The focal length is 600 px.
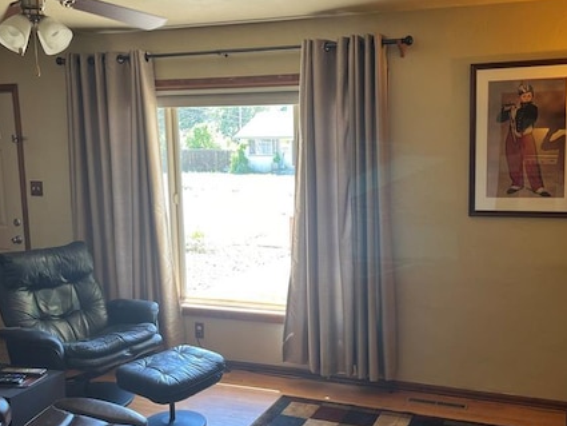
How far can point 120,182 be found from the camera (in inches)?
165

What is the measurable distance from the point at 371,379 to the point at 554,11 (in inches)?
93.1

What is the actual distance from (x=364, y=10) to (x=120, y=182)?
2.00 metres

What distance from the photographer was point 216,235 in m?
4.29

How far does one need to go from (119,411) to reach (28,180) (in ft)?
8.45

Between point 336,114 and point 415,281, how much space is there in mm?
1122

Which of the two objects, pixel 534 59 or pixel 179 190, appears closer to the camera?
pixel 534 59

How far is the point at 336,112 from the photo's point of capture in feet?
11.7

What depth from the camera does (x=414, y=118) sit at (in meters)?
3.54

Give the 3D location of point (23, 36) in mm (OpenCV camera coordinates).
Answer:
(-951, -645, 2264)

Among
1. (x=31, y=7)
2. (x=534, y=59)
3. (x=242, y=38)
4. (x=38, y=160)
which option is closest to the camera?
(x=31, y=7)

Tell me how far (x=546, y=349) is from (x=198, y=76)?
278 cm

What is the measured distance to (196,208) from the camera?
4329mm

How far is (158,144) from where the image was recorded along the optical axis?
162 inches

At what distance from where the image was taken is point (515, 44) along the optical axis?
3273mm

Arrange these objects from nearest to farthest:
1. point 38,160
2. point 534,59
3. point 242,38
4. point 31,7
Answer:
point 31,7, point 534,59, point 242,38, point 38,160

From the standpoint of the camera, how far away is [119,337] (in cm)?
355

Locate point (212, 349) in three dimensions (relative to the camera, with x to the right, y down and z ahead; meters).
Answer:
(-0.50, 0.97, 4.26)

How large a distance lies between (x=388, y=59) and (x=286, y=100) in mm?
717

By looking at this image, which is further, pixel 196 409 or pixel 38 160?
pixel 38 160

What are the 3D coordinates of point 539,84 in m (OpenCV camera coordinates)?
(1.40, -0.70, 3.22)

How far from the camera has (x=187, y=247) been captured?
439 centimetres
